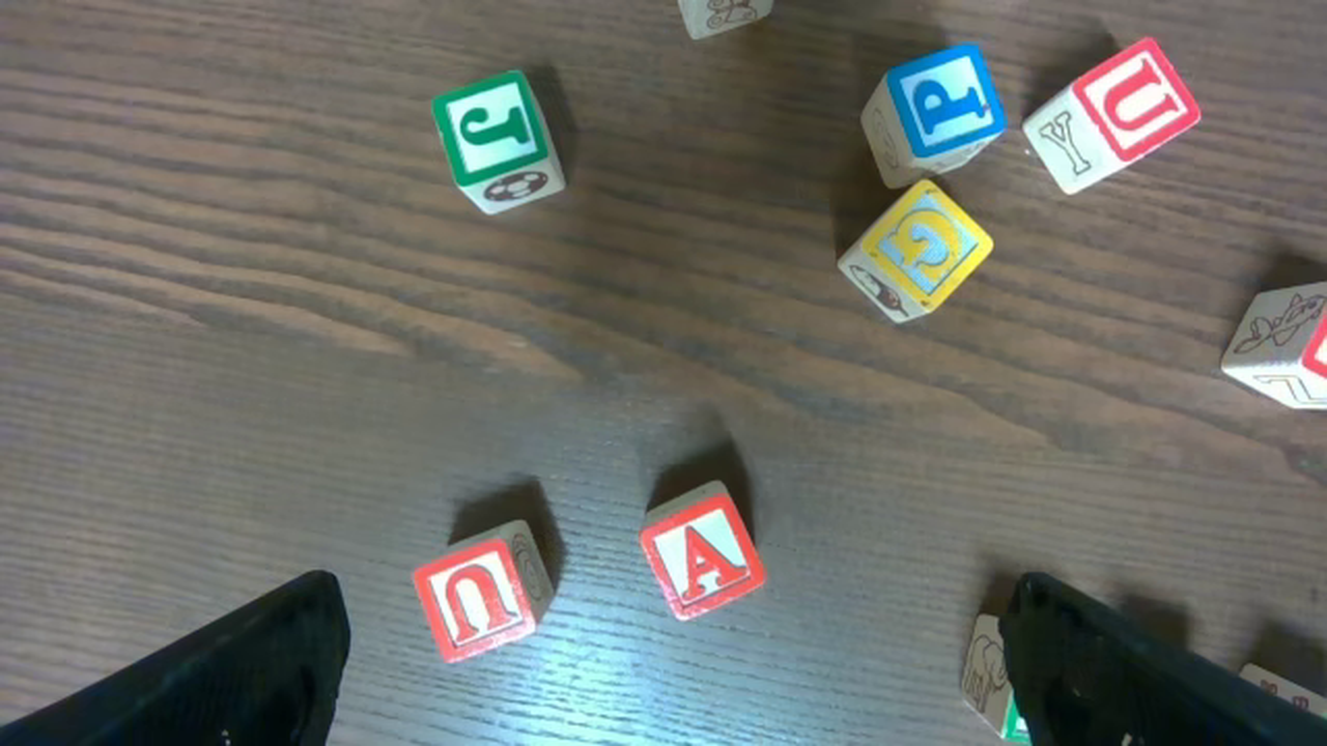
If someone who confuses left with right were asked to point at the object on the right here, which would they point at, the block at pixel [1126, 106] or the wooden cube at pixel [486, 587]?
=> the wooden cube
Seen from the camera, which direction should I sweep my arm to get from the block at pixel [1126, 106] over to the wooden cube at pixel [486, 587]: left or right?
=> left
